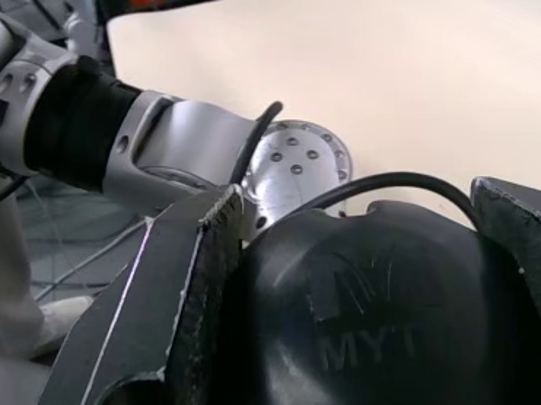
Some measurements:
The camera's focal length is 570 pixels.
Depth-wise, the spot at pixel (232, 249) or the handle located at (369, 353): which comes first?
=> the handle located at (369, 353)
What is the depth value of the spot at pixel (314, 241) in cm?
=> 8.0cm
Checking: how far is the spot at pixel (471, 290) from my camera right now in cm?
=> 7.4cm
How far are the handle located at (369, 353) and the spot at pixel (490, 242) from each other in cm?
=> 2.7cm
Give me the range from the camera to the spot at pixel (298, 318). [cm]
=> 7.3cm
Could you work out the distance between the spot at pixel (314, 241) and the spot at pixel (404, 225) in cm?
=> 1.3cm
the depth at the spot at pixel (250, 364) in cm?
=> 7.4cm
